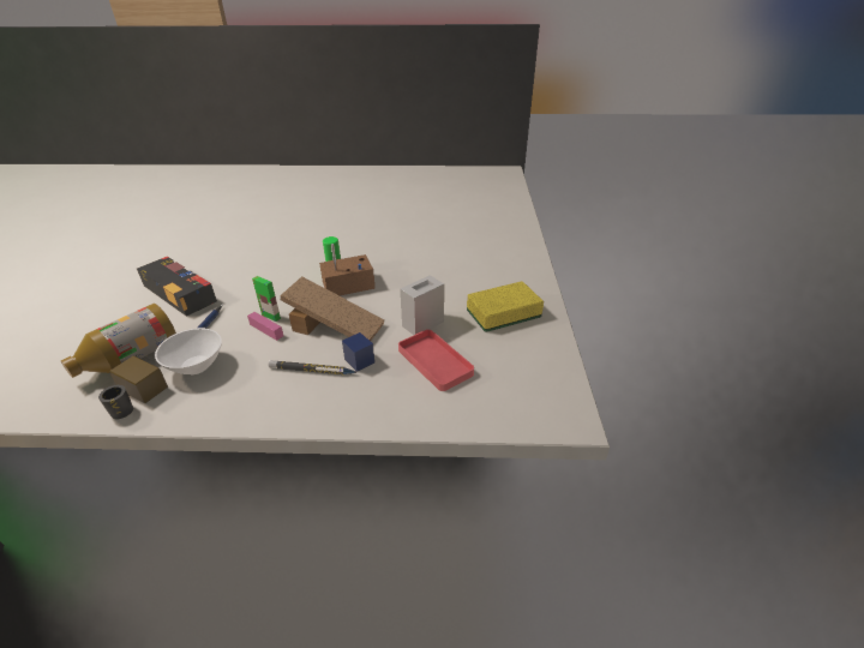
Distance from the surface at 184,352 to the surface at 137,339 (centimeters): 6.7
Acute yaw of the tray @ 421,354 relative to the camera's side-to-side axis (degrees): 54
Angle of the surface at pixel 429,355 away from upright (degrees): 90
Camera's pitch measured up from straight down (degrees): 53
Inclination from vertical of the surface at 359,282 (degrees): 0
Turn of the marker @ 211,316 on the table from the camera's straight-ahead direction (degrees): 11
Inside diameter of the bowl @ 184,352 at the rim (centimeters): 8.9
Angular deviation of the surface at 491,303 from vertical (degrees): 90
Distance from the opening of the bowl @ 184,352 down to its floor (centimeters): 3.5
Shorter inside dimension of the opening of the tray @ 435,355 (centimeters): 6.1
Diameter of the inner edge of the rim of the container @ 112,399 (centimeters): 2.4
